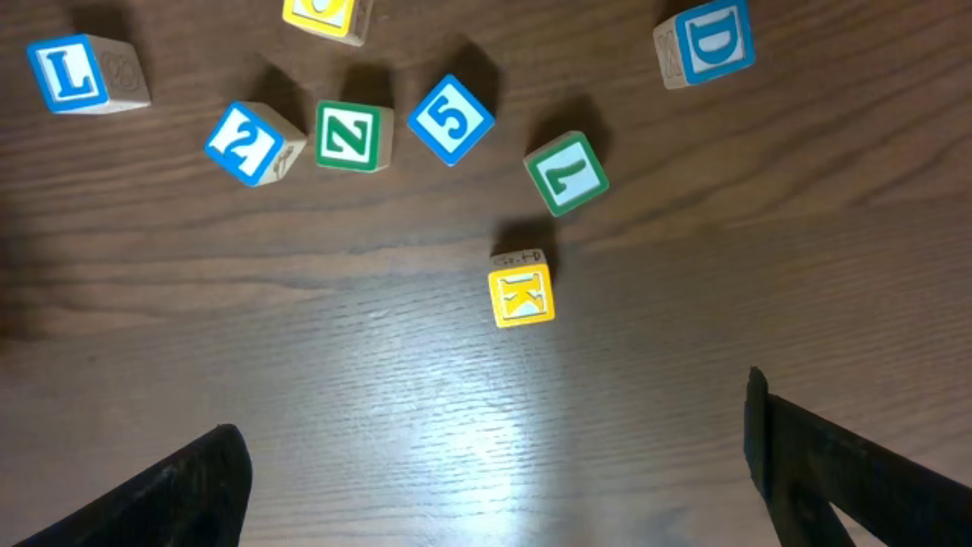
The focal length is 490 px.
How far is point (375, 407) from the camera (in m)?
0.304
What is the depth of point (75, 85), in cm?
22.5
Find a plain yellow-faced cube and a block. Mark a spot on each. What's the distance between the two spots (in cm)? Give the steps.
Plain yellow-faced cube: at (521, 289), depth ≈ 24.7 cm
Block: at (85, 66), depth ≈ 22.2 cm
Offset across the image ≈ 22.5 cm
Depth offset = 24.7 - 22.2 = 2.5 cm
Total distance = √(offset across the image² + depth offset²) = √(22.5² + 2.5²) = 22.6 cm
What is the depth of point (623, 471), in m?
0.312
